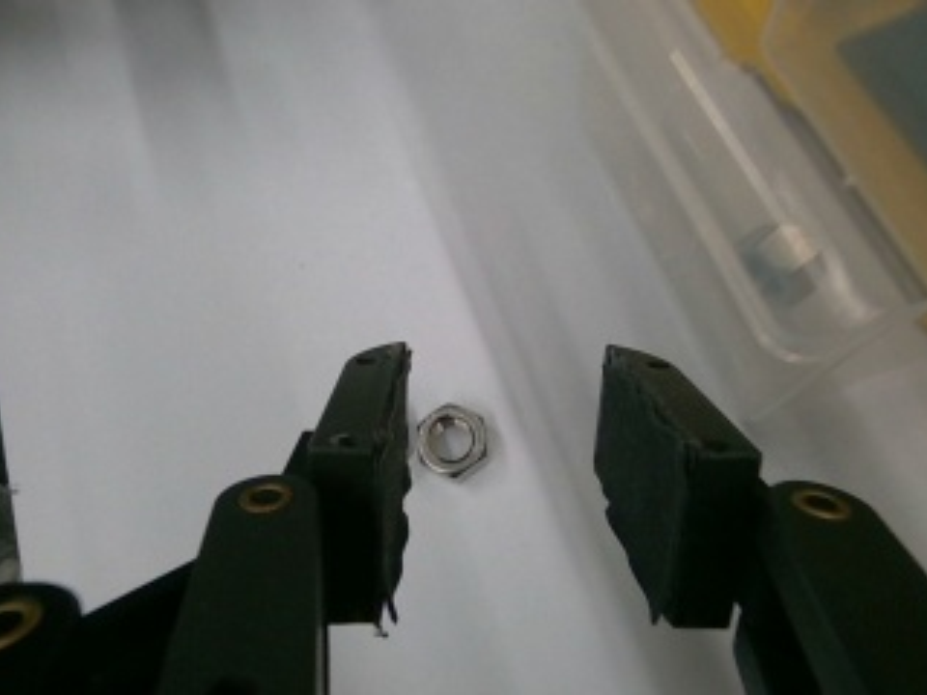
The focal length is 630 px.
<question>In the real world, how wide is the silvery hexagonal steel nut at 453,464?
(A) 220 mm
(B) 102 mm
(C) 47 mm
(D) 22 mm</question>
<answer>D</answer>
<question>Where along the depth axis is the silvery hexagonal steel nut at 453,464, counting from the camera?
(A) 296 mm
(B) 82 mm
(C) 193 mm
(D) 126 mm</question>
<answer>C</answer>
